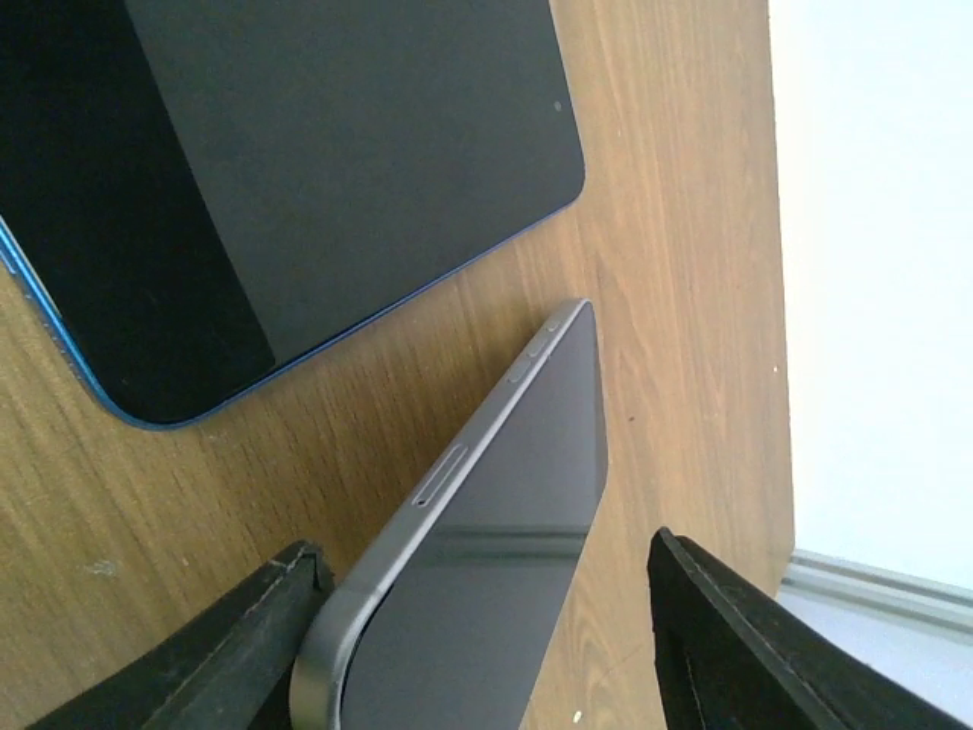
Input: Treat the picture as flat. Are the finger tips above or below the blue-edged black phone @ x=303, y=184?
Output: below
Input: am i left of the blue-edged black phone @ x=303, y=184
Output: nope
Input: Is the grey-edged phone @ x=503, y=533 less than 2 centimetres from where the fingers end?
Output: nope
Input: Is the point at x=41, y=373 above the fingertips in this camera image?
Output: yep
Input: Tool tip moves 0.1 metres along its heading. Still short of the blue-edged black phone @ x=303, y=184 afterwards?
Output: nope
